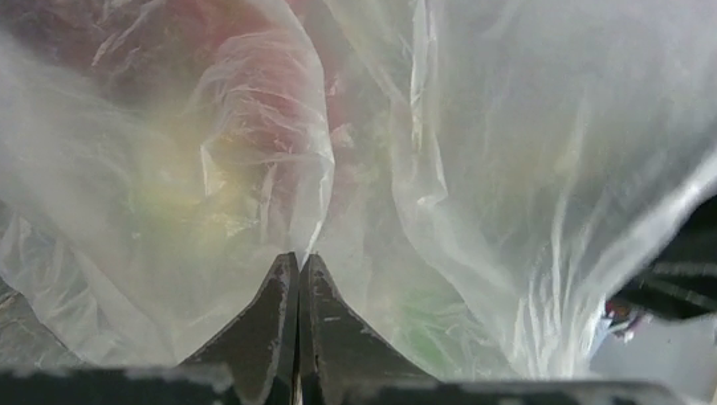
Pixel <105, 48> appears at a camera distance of 20.2 cm.
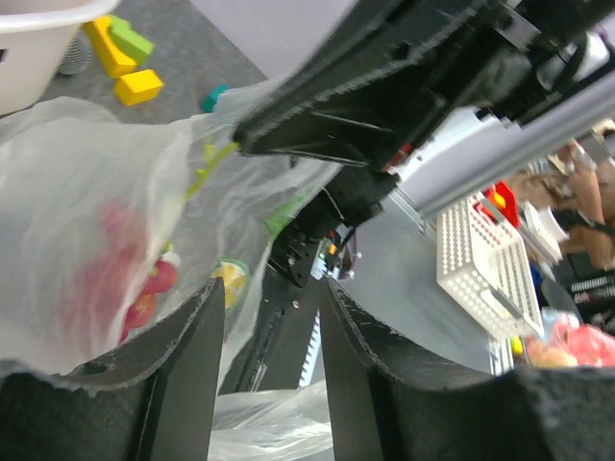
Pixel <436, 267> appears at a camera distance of 81.0 cm.
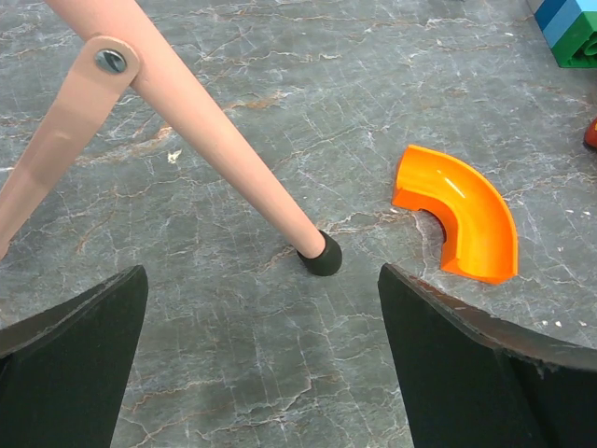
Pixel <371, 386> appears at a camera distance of 19.3 cm.
